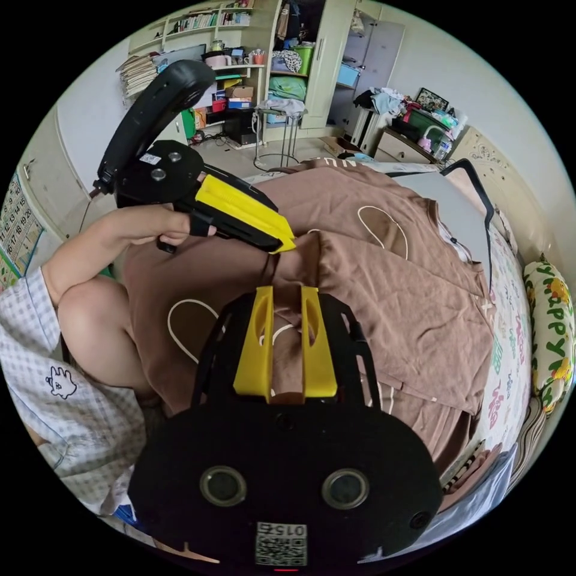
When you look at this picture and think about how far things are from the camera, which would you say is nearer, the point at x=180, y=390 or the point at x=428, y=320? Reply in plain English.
The point at x=180, y=390 is nearer.
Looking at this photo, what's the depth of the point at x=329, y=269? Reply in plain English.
About 20.0 cm from the camera.
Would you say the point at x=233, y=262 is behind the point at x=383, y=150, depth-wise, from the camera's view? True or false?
False
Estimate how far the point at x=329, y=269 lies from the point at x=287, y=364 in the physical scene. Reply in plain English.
Somewhere around 11.9 cm.
